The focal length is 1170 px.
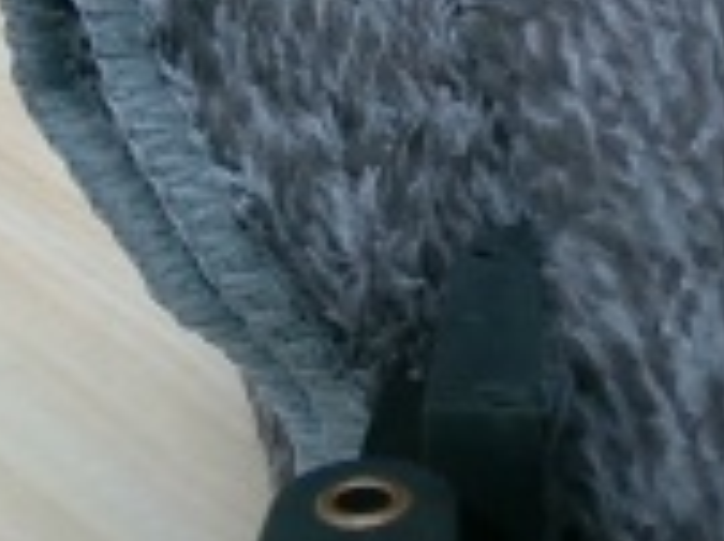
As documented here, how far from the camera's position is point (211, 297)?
0.11 metres

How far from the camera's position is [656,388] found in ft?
0.28

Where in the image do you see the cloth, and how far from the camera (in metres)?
(683,109), 0.094 metres

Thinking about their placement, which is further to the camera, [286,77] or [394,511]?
[286,77]

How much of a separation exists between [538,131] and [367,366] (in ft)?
0.09

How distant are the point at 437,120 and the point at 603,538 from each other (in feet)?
0.13

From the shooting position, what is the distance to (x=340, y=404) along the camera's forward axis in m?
0.11

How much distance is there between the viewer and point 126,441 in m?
0.19

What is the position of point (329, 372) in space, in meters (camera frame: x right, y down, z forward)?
(-0.002, 0.009, 0.108)

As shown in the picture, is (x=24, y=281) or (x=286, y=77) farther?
(x=24, y=281)

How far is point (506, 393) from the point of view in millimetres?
76

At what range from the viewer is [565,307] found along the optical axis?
91 millimetres

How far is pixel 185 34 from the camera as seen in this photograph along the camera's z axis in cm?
10.0

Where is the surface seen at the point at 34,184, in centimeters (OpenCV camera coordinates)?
(-5.8, -1.6, 22.3)

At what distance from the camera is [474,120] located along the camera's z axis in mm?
104

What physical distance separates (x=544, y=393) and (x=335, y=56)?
0.04 metres
